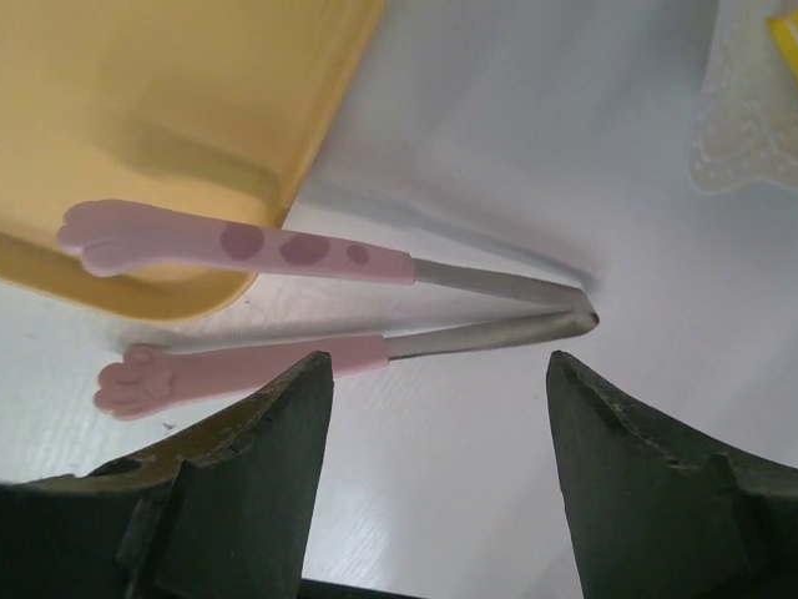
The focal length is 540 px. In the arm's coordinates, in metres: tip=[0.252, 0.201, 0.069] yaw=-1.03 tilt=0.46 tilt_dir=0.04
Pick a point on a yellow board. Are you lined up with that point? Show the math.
Yellow board: at (156, 102)
Going straight down, the gripper lands at: (412, 292)
Gap right in the image ~ -0.073 m
Gap up in the image ~ 0.061 m
Image right, in the arm's axes = (cos(yaw), sin(yaw)) = (cos(-1.03), sin(-1.03)) = (0.515, -0.857)
Image up, in the arm's axes = (-sin(yaw), cos(yaw)) = (0.857, 0.515)
Move = gap right * image right + gap up * image up = -0.073 * (0.515, -0.857) + 0.061 * (0.857, 0.515) = (0.015, 0.094) m
Target = tip + move = (0.252, 0.201) + (0.015, 0.094) = (0.267, 0.295) m
Length of the move = sqrt(0.015**2 + 0.094**2) = 0.095 m
Lined up (within 0.02 m)? 0.095 >= 0.02, so no
